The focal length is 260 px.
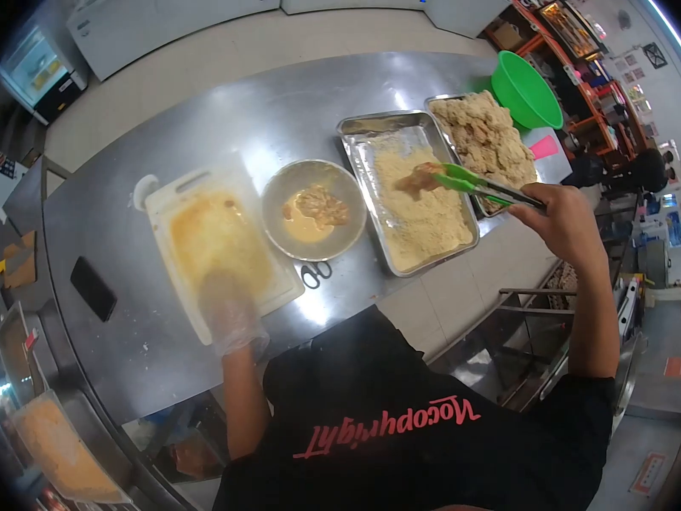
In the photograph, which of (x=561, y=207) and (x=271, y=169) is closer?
(x=561, y=207)

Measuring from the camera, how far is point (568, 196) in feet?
0.660

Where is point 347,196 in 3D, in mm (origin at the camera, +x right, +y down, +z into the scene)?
(14, -120, 527)

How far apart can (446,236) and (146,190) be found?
718mm

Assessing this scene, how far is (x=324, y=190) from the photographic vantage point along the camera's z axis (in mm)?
538

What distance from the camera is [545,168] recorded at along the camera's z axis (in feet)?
2.883

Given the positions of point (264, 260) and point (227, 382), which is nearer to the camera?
point (227, 382)

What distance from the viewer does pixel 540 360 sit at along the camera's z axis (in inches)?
60.40

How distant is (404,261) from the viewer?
55.2 centimetres

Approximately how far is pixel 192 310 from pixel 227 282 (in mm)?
130

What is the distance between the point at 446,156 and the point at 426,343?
1190 mm

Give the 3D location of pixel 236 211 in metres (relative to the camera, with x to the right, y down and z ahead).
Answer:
(-0.214, -0.092, 0.506)

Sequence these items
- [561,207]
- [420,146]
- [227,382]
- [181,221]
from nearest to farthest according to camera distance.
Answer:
[561,207], [227,382], [181,221], [420,146]

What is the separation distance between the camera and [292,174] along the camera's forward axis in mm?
493

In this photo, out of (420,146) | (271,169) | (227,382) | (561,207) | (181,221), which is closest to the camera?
(561,207)

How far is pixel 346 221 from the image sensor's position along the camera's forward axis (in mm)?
533

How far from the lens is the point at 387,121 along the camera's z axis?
0.605 metres

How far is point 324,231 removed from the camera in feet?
1.742

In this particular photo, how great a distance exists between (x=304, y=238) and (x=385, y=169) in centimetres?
26.4

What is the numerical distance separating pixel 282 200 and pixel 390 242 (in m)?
0.248

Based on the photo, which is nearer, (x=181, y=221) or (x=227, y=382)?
(x=227, y=382)

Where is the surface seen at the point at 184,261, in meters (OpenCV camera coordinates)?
(-0.317, 0.011, 0.462)

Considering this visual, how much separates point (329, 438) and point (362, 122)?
2.117 ft
